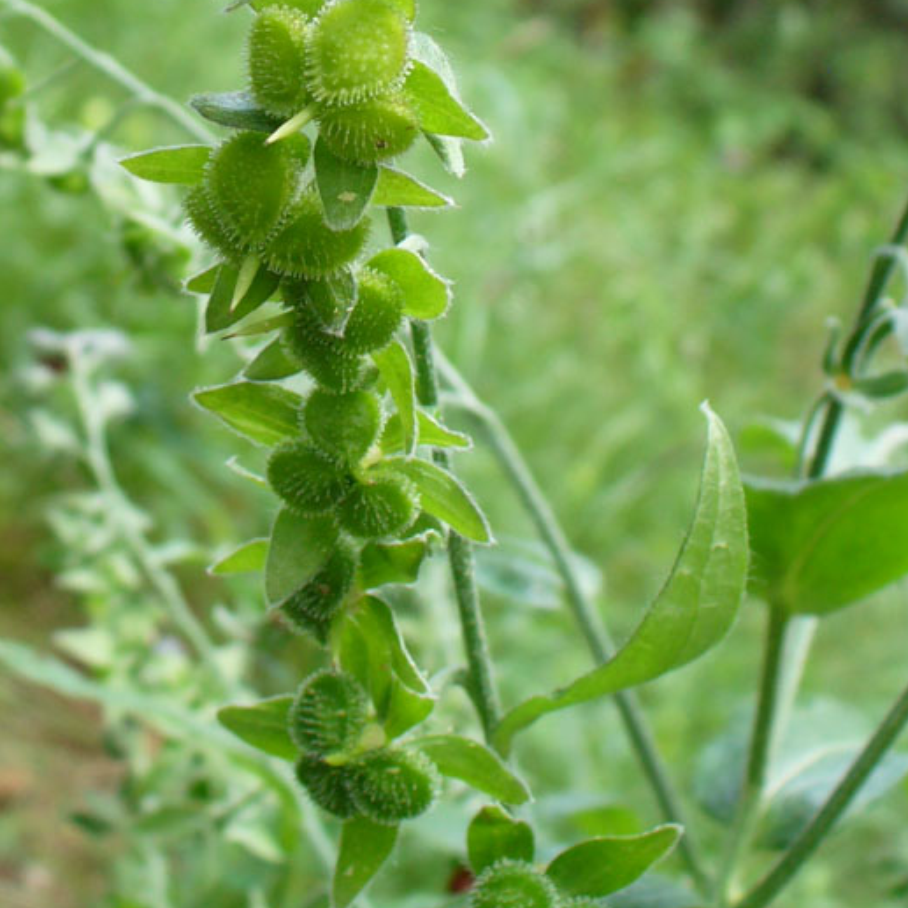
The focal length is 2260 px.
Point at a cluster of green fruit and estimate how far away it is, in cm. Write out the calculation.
Pixel: (355, 756)
Endpoints: (299, 689), (411, 819)
Apparent size = √((411 - 299)² + (819 - 689)²) = 172 px
Actual size ≈ 1.3 cm
Depth = focal length × actual size / apparent size = 2260 × 1.3 / 172 = 17.1 cm
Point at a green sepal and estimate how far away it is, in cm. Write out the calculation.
Pixel: (610, 861)
Endpoints: (552, 880), (682, 831)
Apparent size = √((682 - 552)² + (880 - 831)²) = 139 px
Actual size ≈ 1.1 cm
Depth = focal length × actual size / apparent size = 2260 × 1.1 / 139 = 17.9 cm
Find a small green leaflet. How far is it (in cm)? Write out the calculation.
Pixel: (675, 603)
Endpoints: (503, 750), (742, 483)
Apparent size = √((742 - 503)² + (750 - 483)²) = 358 px
Actual size ≈ 2.8 cm
Depth = focal length × actual size / apparent size = 2260 × 2.8 / 358 = 17.7 cm
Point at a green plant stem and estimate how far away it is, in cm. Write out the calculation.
Pixel: (578, 610)
Endpoints: (441, 357), (710, 894)
Apparent size = √((710 - 441)² + (894 - 357)²) = 601 px
Actual size ≈ 5.9 cm
Depth = focal length × actual size / apparent size = 2260 × 5.9 / 601 = 22.2 cm
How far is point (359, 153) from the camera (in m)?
0.161
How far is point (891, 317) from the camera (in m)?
0.214
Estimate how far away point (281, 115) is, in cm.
16.4
